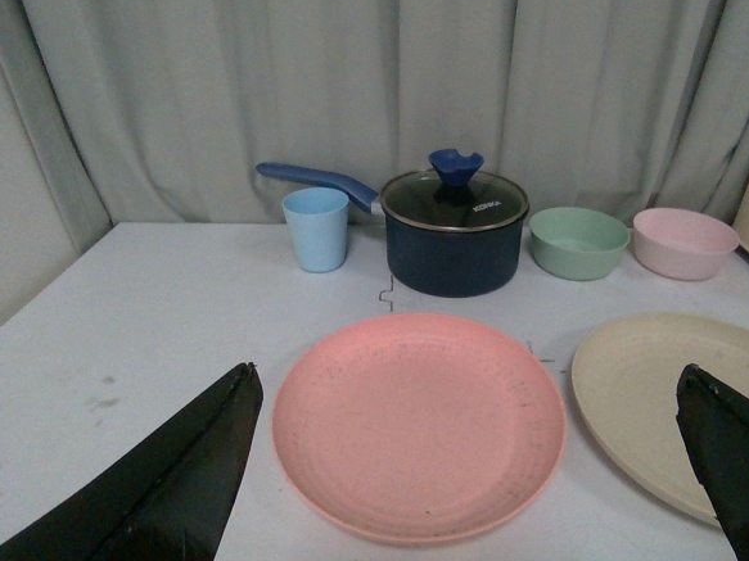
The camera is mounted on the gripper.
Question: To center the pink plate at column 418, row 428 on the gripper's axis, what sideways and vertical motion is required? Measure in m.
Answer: left by 0.003m, down by 0.259m

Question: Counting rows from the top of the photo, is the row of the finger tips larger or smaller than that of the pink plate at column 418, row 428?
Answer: smaller

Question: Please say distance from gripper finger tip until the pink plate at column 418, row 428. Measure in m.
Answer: 0.338m

